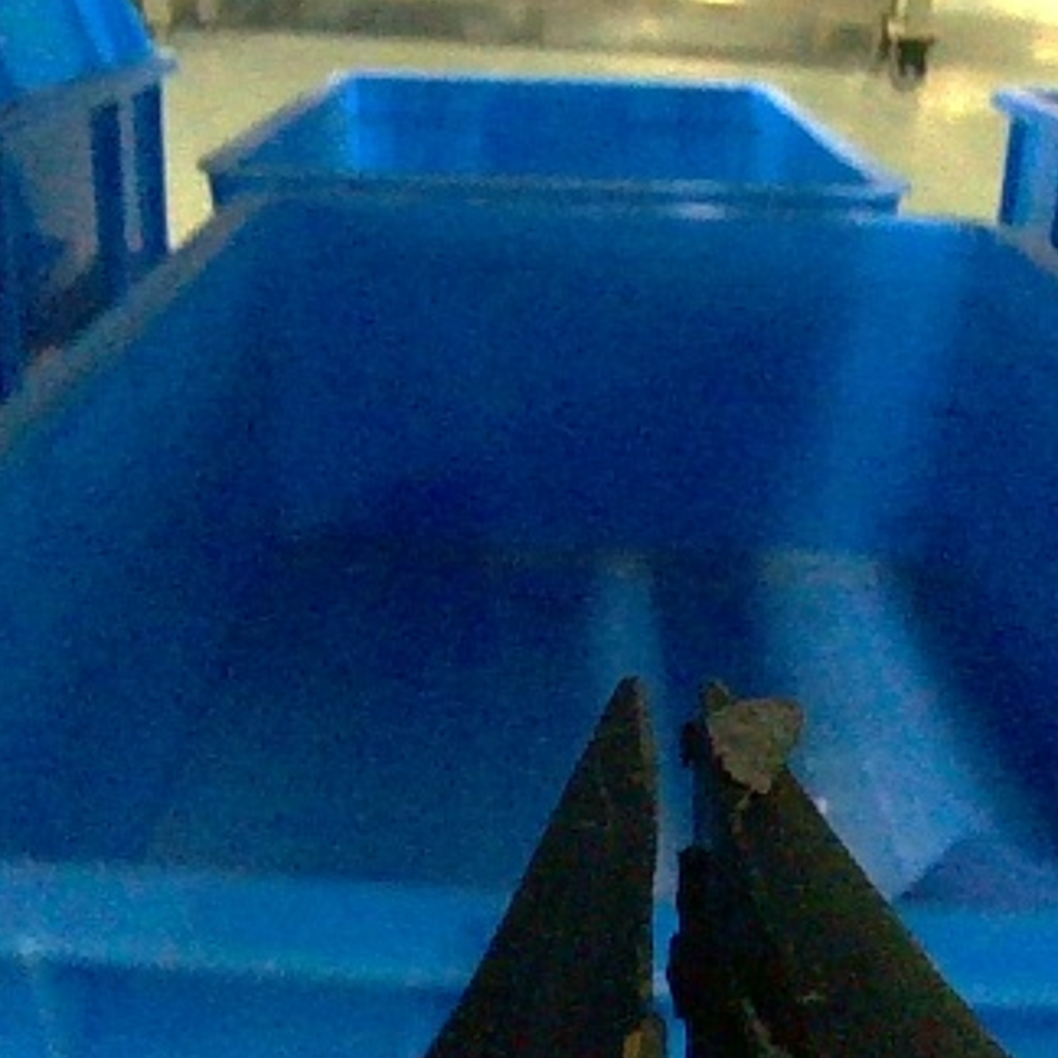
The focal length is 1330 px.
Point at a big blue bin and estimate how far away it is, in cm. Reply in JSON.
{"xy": [612, 142], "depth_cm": 96.5}
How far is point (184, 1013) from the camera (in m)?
0.158
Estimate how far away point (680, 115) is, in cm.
95.9
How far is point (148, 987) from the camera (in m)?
0.157
